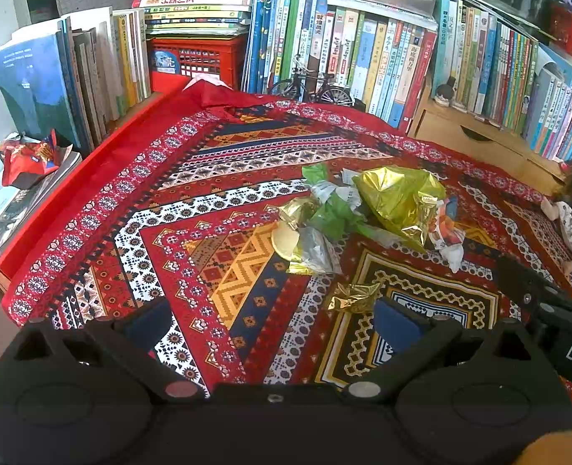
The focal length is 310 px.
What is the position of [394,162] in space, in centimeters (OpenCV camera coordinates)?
(19.9, -12.6, 53.6)

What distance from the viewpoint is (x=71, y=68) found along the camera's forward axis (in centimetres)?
36.3

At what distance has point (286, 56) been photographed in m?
0.56

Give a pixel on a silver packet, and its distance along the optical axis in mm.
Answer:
(313,251), 352 mm

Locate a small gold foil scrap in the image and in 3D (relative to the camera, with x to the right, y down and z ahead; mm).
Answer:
(354, 297), at (83, 78, 366)

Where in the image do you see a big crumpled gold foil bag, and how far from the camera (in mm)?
(398, 194), 410 mm

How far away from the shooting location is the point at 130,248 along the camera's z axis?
1.244 ft

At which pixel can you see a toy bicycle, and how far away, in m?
(311, 86), 0.592 m

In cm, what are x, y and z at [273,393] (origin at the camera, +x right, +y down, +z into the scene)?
(-0.2, 3.4, 6.0)

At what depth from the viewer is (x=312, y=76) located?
0.58m

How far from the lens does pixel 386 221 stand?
15.58 inches

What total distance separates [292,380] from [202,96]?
51.9 cm

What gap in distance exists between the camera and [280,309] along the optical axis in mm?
351

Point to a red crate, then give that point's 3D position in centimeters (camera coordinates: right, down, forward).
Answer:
(198, 59), at (-18.4, -36.8, 57.2)

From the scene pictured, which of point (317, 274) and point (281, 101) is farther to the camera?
point (281, 101)

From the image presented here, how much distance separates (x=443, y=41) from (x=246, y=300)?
1.829 ft

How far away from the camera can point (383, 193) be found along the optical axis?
16.03 inches

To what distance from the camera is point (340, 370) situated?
312 millimetres

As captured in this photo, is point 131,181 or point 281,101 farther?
point 281,101

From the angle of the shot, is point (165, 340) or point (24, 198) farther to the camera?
point (24, 198)

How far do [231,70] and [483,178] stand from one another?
56.2 cm

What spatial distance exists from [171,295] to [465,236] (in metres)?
0.44

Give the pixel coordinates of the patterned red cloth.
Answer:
(202, 228)
